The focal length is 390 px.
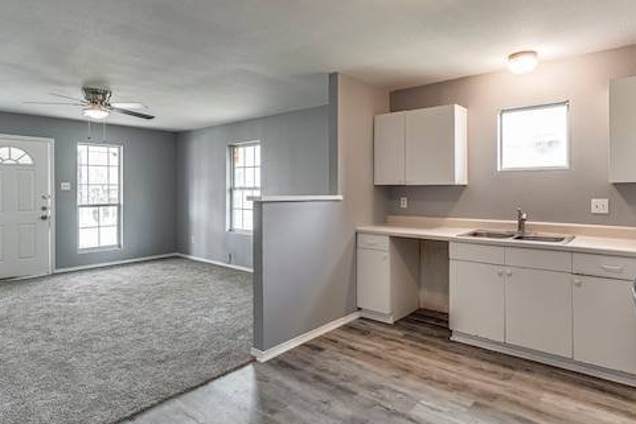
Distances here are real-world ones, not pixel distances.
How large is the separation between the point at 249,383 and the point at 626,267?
8.27 feet

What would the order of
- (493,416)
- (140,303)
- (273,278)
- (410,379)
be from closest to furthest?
(493,416) → (410,379) → (273,278) → (140,303)

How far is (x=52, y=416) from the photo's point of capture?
2403mm

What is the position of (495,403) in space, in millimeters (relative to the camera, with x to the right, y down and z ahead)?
(1050, 1123, 2287)

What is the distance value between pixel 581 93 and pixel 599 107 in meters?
0.19

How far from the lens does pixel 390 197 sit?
4211 millimetres

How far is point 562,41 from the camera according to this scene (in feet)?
8.55

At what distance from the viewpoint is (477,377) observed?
260 cm

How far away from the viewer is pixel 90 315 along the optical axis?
424cm

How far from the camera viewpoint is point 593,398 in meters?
2.28

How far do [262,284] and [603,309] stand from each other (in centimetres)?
235

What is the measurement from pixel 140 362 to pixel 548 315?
2954mm

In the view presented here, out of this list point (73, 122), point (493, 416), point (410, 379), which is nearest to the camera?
point (493, 416)

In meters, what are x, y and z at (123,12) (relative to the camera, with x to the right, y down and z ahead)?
(-1.19, -1.24, 2.45)

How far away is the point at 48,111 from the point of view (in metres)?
5.71

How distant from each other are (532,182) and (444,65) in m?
1.27

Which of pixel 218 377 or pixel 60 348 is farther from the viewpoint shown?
pixel 60 348

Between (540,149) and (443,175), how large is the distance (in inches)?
33.2

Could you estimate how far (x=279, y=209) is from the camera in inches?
122

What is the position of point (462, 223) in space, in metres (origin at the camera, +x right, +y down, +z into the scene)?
(1.39, 0.11, 3.63)

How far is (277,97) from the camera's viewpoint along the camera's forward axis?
184 inches

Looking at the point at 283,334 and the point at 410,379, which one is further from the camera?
the point at 283,334
